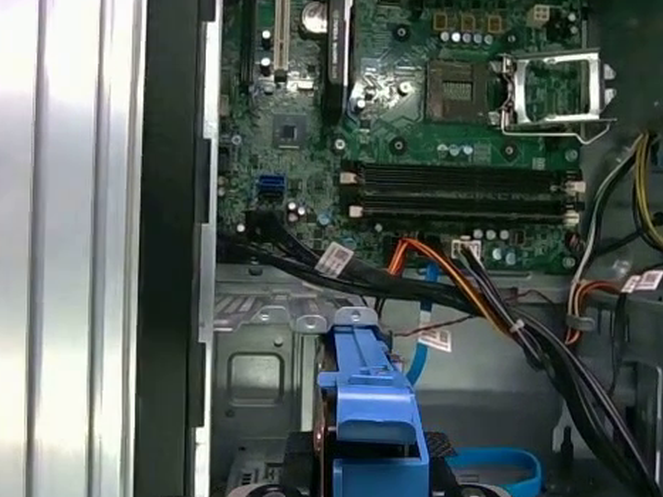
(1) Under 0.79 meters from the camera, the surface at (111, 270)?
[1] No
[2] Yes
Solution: [2]
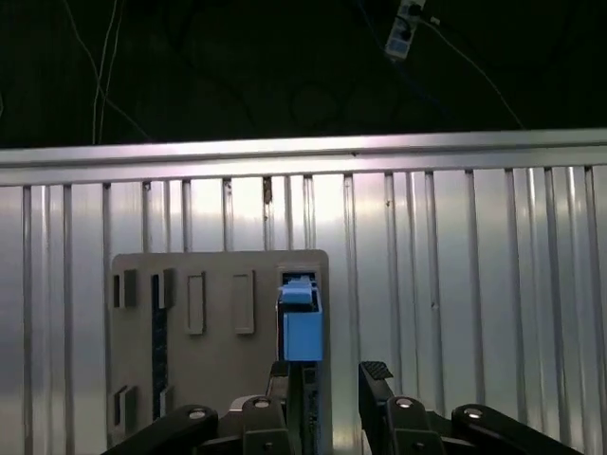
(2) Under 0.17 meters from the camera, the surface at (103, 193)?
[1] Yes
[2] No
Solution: [2]
